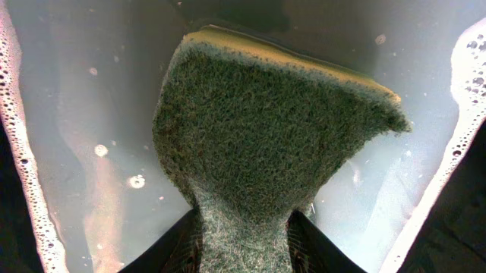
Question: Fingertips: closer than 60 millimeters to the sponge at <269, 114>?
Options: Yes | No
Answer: Yes

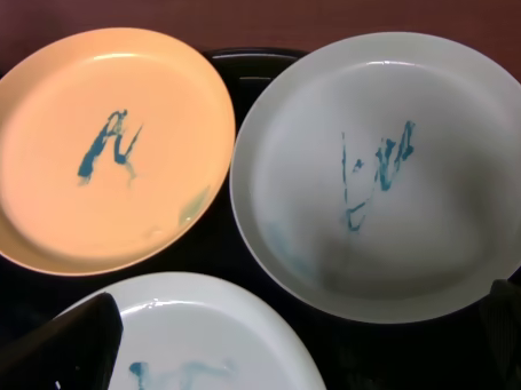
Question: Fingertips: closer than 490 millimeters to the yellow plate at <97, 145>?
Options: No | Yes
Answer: Yes

